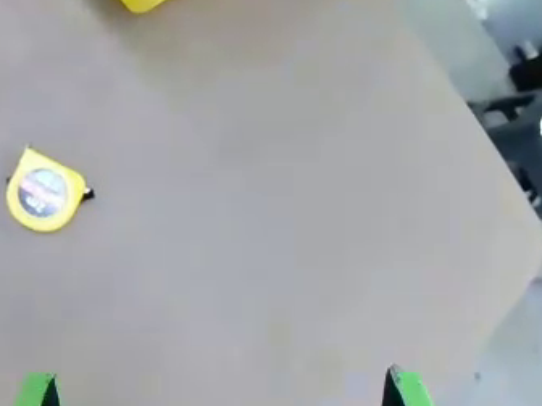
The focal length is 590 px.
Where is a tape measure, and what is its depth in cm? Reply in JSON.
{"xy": [45, 192], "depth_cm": 45.7}
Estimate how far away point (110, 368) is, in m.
0.478
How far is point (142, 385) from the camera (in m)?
0.483
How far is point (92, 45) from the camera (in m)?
0.504
